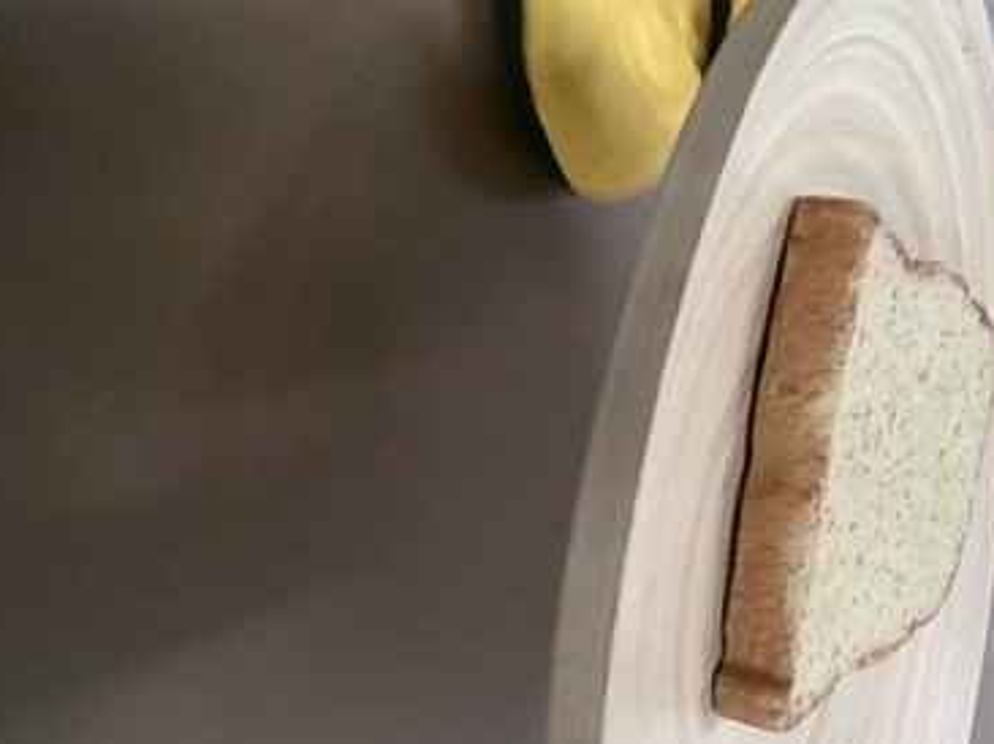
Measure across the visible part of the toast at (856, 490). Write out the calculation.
Actual span ≈ 10.5 cm
Edge pixels: (820, 703), (900, 243)
Apparent span = √((900 - 820)² + (703 - 243)²) = 467 px
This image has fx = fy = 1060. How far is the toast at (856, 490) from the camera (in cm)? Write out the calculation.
Distance from the camera = focal length × actual span / apparent span = 1060 × 10.5 / 467 = 23.8 cm
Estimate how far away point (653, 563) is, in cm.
18.3
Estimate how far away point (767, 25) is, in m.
0.166
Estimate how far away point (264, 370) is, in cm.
24.9
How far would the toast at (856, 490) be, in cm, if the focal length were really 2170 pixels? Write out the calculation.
Distance from the camera = focal length × actual span / apparent span = 2170 × 10.5 / 467 = 48.8 cm
